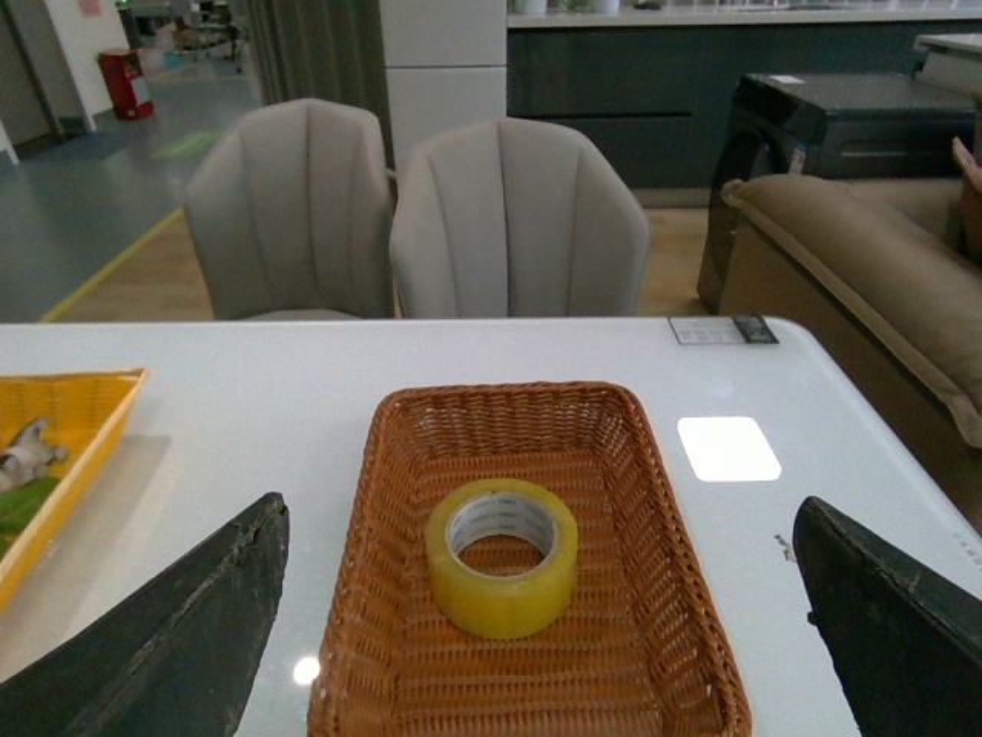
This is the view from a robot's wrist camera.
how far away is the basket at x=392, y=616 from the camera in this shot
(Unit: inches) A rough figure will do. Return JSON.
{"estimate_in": 17}

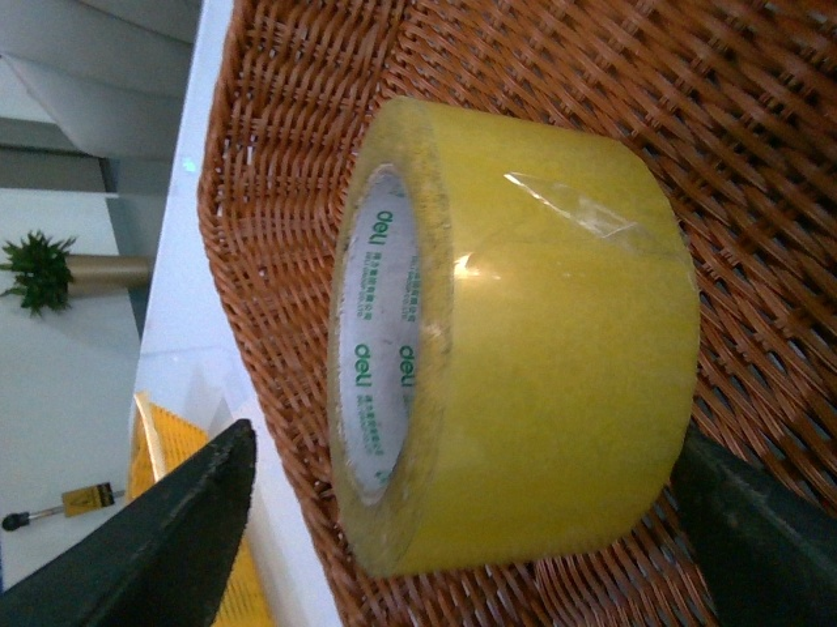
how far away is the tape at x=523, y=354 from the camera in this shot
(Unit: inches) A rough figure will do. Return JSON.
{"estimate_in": 3}

